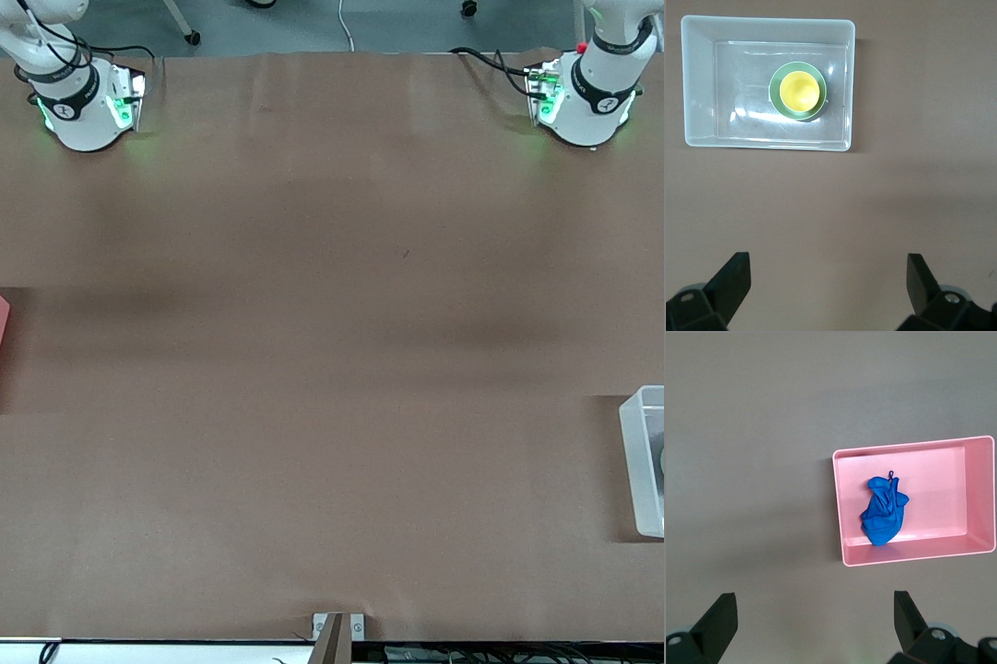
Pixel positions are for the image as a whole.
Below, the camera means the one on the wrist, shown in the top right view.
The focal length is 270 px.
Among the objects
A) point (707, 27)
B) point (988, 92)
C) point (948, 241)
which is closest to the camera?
point (707, 27)

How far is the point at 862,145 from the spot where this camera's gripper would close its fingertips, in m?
0.461

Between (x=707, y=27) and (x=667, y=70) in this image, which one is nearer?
(x=707, y=27)

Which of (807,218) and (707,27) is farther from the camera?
(807,218)

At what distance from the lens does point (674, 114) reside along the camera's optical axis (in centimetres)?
61.9

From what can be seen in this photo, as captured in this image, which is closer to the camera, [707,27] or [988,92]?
[707,27]

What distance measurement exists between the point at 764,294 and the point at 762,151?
0.350 meters

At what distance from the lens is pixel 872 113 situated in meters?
0.598

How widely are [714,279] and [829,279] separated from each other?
1.878 ft

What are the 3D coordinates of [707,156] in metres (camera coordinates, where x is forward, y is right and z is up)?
(0.627, -0.285, 0.020)

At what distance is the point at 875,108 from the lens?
0.596 m

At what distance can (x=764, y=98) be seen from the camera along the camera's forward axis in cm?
60.9

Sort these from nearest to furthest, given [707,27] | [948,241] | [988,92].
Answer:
[707,27] < [988,92] < [948,241]

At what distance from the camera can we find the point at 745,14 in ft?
1.935

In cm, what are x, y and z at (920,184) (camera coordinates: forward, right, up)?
(60.8, 20.7, -4.4)

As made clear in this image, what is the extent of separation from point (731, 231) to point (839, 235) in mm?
257

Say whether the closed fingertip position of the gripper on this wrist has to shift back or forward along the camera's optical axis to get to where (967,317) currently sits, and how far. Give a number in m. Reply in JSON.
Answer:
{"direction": "back", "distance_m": 0.070}

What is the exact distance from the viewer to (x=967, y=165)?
598 mm

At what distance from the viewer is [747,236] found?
2.110ft

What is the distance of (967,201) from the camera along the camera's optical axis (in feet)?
1.991

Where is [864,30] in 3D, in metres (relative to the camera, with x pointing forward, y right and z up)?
(0.579, 0.073, 0.294)

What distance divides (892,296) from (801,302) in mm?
224

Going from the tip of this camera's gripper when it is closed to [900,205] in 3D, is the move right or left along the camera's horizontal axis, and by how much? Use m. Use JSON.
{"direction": "right", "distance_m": 0.164}

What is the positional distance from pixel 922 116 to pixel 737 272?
54.5 centimetres

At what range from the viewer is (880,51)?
0.582 meters

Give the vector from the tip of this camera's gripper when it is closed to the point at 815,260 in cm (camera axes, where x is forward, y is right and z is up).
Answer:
(47.8, -3.5, -16.6)

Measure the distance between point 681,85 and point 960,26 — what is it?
630 millimetres
